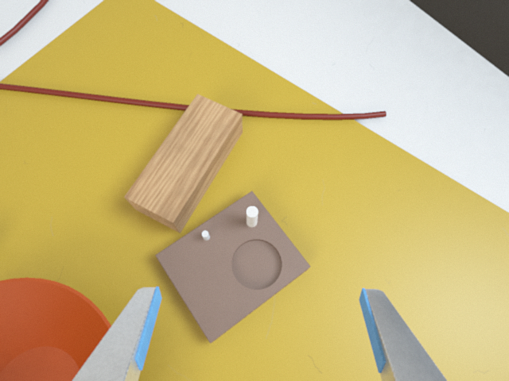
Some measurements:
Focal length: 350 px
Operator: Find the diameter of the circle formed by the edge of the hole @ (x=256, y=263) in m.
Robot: 0.038
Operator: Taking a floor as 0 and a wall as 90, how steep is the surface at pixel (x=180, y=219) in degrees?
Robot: 90
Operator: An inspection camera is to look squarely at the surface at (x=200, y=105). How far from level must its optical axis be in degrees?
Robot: 90
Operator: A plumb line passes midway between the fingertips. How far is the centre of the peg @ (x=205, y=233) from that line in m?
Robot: 0.067
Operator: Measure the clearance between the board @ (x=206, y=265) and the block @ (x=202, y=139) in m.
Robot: 0.008
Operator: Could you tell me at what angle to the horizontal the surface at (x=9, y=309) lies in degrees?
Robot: 45
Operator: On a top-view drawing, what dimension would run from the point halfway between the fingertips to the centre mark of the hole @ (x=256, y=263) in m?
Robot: 0.035
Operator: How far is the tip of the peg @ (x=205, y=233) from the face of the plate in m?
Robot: 0.010
